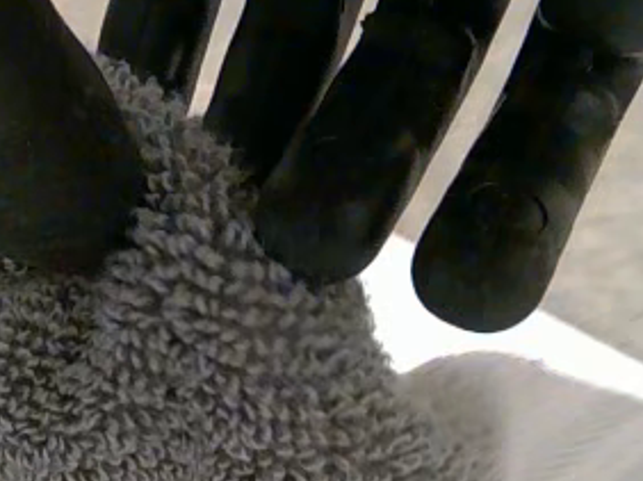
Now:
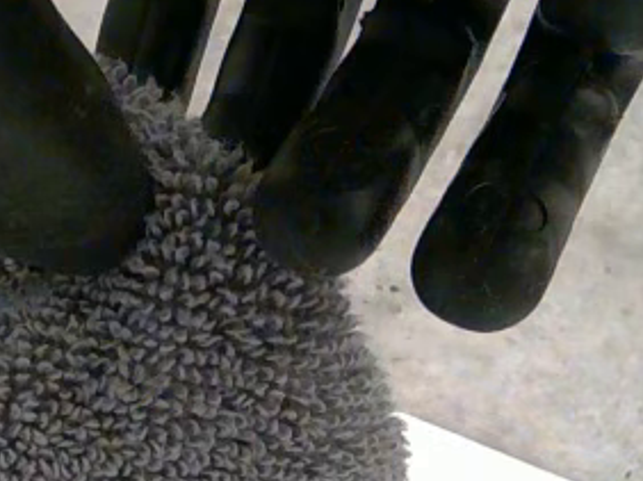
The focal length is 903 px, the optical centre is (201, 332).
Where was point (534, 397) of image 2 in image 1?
out of view
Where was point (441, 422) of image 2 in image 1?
out of view
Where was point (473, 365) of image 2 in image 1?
out of view
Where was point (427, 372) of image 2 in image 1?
out of view
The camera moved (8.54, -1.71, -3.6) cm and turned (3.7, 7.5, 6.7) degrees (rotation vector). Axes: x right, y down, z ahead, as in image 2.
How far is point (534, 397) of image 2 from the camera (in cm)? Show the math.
In image 1: out of view, so can't triangulate
Depth ≈ 59.8 cm
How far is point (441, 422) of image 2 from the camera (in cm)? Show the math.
In image 1: out of view, so can't triangulate
Depth ≈ 61.7 cm
